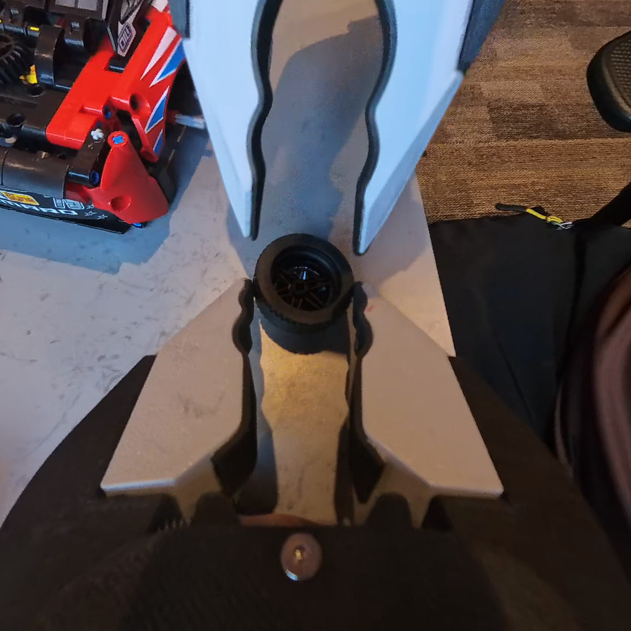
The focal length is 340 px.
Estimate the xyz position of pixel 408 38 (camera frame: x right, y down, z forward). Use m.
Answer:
(0.025, -0.076, 0.096)

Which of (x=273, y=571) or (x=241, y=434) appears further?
(x=241, y=434)

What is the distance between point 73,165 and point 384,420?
0.140 metres

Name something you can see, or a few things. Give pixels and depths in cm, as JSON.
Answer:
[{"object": "small black wheel", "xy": [303, 284], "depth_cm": 15.2}, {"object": "partly built car", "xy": [37, 76], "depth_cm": 13.6}, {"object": "pale grey table", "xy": [73, 306], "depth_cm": 15.6}]

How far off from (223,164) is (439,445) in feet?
0.365

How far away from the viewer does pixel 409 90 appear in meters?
0.102

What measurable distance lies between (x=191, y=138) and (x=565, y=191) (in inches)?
48.02

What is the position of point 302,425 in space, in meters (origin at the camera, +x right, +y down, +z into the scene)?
(-0.006, 0.048, 0.147)

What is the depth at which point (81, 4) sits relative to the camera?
13.3cm

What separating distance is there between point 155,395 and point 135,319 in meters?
0.091

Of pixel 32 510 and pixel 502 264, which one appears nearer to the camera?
pixel 32 510

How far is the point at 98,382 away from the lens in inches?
5.76

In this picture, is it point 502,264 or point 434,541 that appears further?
point 502,264

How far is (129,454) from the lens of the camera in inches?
2.62

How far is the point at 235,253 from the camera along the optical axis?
0.560ft

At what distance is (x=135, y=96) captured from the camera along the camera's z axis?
0.141 m

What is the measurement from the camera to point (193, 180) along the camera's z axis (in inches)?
7.17

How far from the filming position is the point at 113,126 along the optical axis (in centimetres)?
14.2
